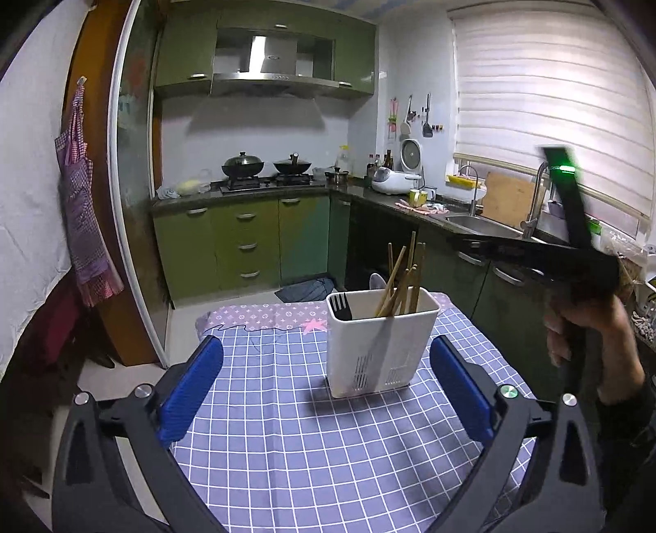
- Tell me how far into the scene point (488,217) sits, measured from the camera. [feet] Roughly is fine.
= 4
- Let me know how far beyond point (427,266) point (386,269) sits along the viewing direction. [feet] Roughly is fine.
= 1
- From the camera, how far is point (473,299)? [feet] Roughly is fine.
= 3
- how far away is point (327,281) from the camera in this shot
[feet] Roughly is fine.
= 7
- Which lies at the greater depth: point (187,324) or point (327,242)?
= point (327,242)
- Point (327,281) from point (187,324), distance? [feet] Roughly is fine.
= 4
